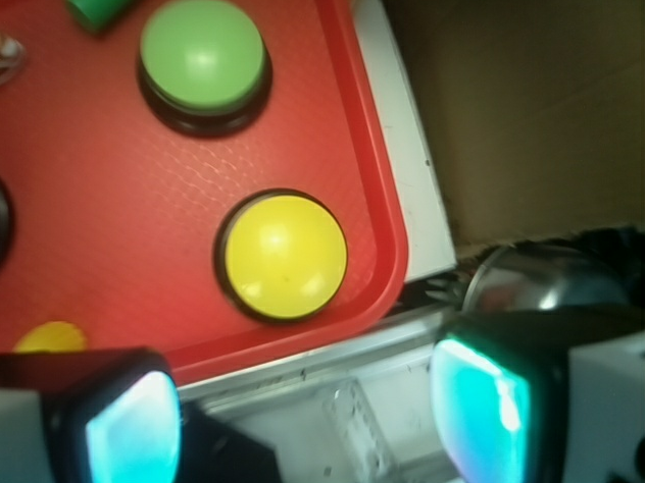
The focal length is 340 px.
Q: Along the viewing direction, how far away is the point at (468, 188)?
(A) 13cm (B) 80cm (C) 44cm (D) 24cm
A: (D)
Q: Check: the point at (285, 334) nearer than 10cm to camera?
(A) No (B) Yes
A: (A)
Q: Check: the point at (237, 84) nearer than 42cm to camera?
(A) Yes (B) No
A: (A)
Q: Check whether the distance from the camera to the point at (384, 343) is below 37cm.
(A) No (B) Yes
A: (B)
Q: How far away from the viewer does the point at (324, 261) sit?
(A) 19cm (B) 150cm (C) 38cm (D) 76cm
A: (A)
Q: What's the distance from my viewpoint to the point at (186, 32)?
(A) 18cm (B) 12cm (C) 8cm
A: (A)
